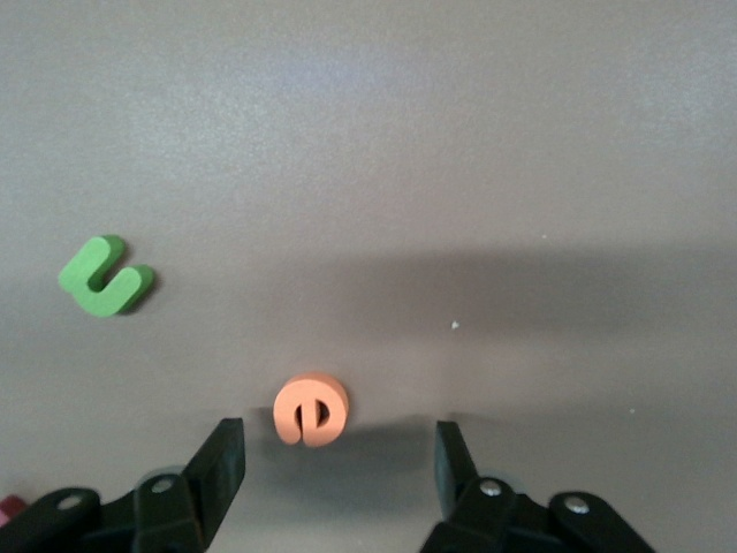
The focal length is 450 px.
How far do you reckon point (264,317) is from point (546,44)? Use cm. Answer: Around 12.9 centimetres.
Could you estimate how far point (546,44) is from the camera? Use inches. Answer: Around 5.4 inches.
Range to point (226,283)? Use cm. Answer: Around 15.7 centimetres.
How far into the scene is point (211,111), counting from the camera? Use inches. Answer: Around 5.8 inches.
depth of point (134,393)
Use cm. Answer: Around 16.6 centimetres.
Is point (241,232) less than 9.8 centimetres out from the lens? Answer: No.
